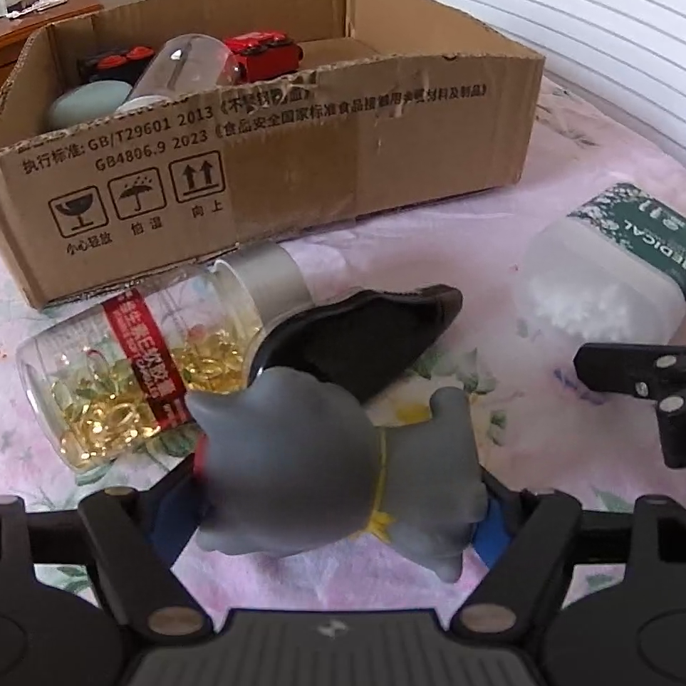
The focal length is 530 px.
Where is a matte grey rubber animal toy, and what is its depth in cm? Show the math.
Position in the image: (295, 469)
Endpoints: (195, 454), (483, 488)
Span in pixels = sqrt((483 - 195)^2 + (488 - 454)^2) = 290 px
Actual span ≈ 6.8 cm
Distance from the camera = focal length * actual span / span in pixels = 530 * 6.8 / 290 = 12.4 cm
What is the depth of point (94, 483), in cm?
15.8
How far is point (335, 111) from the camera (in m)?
0.191
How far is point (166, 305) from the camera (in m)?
0.149
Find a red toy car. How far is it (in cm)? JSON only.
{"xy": [264, 55], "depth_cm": 29.8}
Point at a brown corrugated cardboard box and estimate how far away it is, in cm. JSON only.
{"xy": [410, 102], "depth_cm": 20.1}
